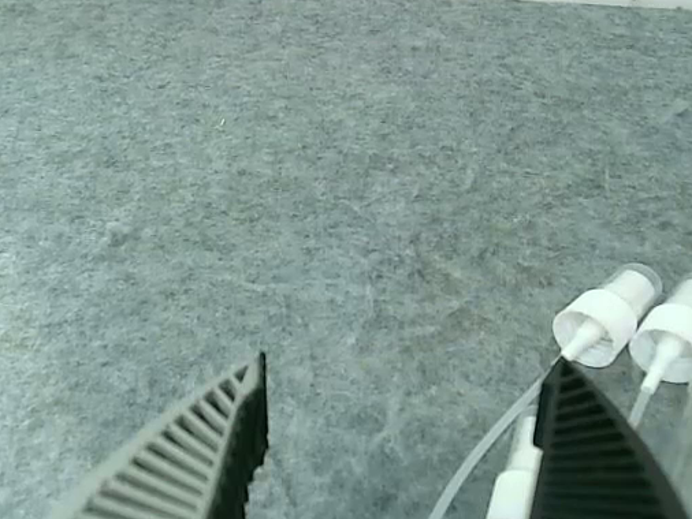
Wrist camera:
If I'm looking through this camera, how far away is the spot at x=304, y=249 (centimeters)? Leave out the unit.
22.4
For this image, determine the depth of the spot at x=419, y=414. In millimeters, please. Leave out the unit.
185
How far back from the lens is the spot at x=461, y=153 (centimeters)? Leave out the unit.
25.3
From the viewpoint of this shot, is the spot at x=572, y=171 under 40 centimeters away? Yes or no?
yes
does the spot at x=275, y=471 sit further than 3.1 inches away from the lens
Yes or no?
yes
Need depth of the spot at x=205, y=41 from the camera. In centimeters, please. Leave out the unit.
30.6
